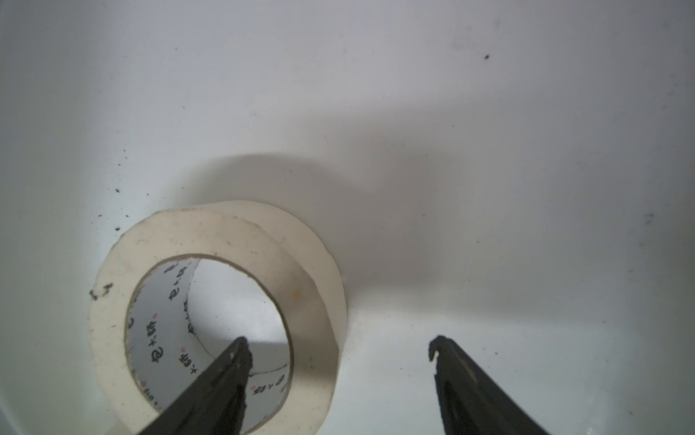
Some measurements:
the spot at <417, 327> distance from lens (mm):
131
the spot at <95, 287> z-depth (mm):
109
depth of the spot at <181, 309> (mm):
142
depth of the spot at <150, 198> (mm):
138
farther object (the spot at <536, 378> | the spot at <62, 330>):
spot at <62, 330>
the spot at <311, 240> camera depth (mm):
122
